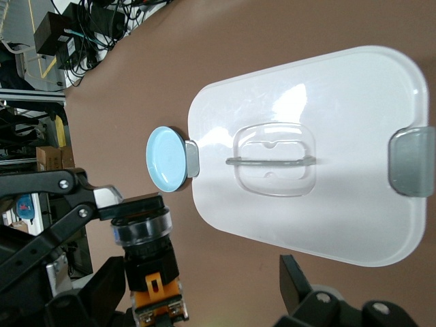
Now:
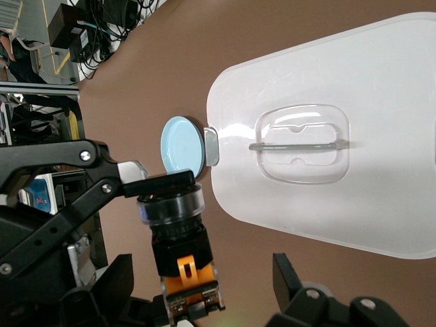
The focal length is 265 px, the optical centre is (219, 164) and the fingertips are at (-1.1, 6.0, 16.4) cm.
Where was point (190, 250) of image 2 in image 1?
[157, 268]
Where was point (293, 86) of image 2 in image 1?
[266, 105]
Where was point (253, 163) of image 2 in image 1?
[230, 176]
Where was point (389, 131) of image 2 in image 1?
[349, 150]
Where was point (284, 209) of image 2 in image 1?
[259, 219]
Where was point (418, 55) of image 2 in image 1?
[372, 84]
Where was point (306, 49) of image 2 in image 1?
[277, 72]
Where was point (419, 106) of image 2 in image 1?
[373, 129]
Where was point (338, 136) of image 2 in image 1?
[307, 153]
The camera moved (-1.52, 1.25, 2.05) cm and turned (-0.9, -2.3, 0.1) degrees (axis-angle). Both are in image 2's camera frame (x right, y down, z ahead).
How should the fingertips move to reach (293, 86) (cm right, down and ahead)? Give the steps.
Same point in image 1: (266, 105)
Lens distortion: small
With the camera's turn undone = (266, 105) rotated by (0.9, 2.3, -0.1) degrees = (277, 100)
Parallax in x = 277 - 293 = -16 px
Pixels from centre = 277 - 219 = 58 px
Depth = (focal length * move right - pixels from centre * move ahead) / parallax = (265 * (-1.52) - 58 * 2.05) / (-16) = (-402.8 - 118.9) / (-16) = -521.7 / (-16) = 32.6 cm
Right of the camera = (x - centre x) * depth / focal length = (293 - 219) * 32.6 / 265 = 9.1 cm
Down from the camera = (y - centre y) * depth / focal length = (86 - 164) * 32.6 / 265 = -9.6 cm
From the fingertips = (right, down, depth) - fingertips = (9.1, -9.6, 32.6) - (-1.1, 6.0, 16.4) = (10.2, -15.6, 16.2) cm
Would the fingertips close on that exact spot? no
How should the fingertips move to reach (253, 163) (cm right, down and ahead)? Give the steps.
Same point in image 1: (230, 176)
Lens distortion: small
With the camera's turn undone = (230, 176) rotated by (0.9, 2.3, -0.1) degrees = (241, 172)
Parallax in x = 241 - 253 = -12 px
Pixels from centre = 241 - 219 = 22 px
Depth = (focal length * move right - pixels from centre * move ahead) / parallax = (265 * (-1.52) - 22 * 2.05) / (-12) = (-402.8 - 45.1) / (-12) = -447.9 / (-12) = 37.3 cm
Right of the camera = (x - centre x) * depth / focal length = (253 - 219) * 37.3 / 265 = 4.8 cm
Down from the camera = (y - centre y) * depth / focal length = (163 - 164) * 37.3 / 265 = -0.1 cm
From the fingertips = (right, down, depth) - fingertips = (4.8, -0.1, 37.3) - (-1.1, 6.0, 16.4) = (5.9, -6.1, 20.9) cm
Would the fingertips close on that exact spot? no
